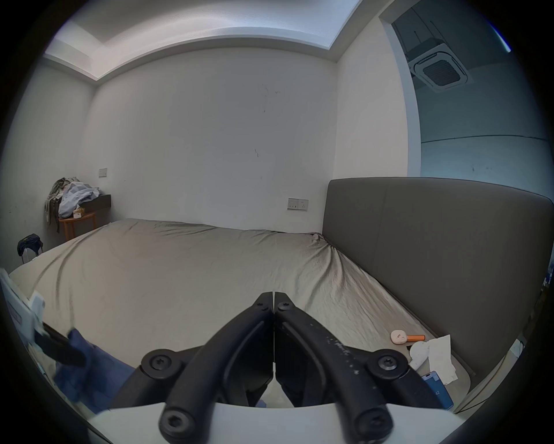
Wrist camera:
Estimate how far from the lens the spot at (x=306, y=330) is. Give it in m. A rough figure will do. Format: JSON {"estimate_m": 0.06}
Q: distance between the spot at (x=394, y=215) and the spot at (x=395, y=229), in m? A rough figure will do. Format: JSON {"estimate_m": 0.06}
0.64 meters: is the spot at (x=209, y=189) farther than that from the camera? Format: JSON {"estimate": true}
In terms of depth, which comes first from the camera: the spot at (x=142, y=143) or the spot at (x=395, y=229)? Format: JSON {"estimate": "spot at (x=395, y=229)"}
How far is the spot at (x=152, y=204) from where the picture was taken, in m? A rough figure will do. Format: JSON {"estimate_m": 1.25}
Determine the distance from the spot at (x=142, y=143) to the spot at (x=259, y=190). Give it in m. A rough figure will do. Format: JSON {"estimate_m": 1.28}
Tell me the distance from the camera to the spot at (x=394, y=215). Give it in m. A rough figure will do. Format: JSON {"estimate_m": 0.58}
